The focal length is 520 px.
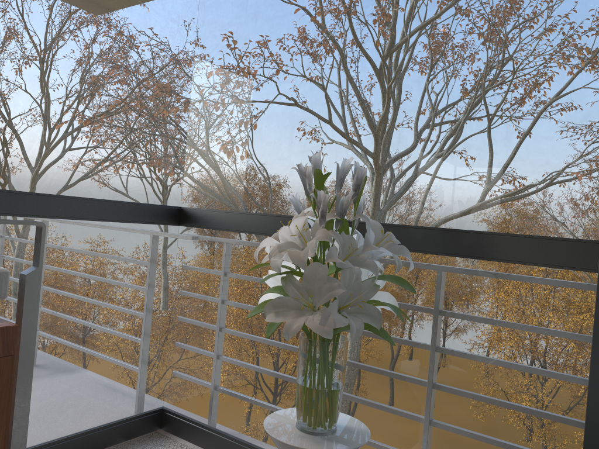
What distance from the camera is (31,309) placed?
1.65 metres

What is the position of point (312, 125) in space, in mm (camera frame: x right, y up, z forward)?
(108, 807, 4457)

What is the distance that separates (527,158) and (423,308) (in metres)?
2.47

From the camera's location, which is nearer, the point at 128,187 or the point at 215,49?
the point at 128,187

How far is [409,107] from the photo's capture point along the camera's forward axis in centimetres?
401

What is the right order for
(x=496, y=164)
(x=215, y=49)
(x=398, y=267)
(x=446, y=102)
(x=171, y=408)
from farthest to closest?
(x=171, y=408) > (x=215, y=49) > (x=446, y=102) > (x=496, y=164) > (x=398, y=267)

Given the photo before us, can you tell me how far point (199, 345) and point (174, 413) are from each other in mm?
56669

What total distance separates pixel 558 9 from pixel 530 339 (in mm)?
48876

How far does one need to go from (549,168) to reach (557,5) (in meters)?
1.14

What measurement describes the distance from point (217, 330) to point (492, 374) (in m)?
47.6

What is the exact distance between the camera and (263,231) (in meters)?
2.21

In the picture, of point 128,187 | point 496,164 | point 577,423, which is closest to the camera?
point 496,164

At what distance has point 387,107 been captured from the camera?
12.3 meters

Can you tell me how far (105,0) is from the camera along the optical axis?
747 cm

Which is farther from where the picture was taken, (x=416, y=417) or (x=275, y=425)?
(x=416, y=417)

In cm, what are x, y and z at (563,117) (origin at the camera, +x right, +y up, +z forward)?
(171, 66, 336)

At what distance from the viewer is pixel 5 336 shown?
1410 millimetres

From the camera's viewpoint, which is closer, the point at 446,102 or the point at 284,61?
the point at 446,102

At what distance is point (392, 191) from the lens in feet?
52.6

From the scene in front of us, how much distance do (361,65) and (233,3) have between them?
1623 mm

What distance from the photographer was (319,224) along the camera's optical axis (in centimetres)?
141

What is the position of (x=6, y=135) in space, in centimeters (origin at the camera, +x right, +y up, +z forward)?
(-231, 66, 408)

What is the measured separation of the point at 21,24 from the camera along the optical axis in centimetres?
411
